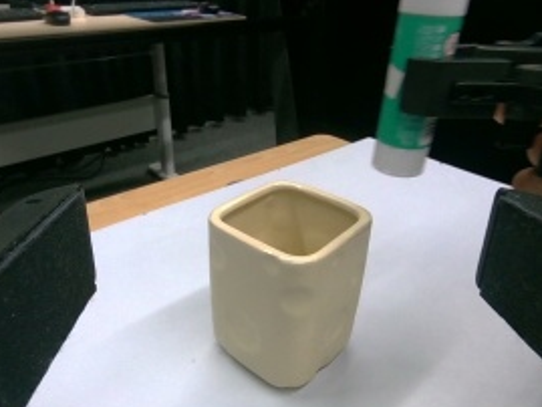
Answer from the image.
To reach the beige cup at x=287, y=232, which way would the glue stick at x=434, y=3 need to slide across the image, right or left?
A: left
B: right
A
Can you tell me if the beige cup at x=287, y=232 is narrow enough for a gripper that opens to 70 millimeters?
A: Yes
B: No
B
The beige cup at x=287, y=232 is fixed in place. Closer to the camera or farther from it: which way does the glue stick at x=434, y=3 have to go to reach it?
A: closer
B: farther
B
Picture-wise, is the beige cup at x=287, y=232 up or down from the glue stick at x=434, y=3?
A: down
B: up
A
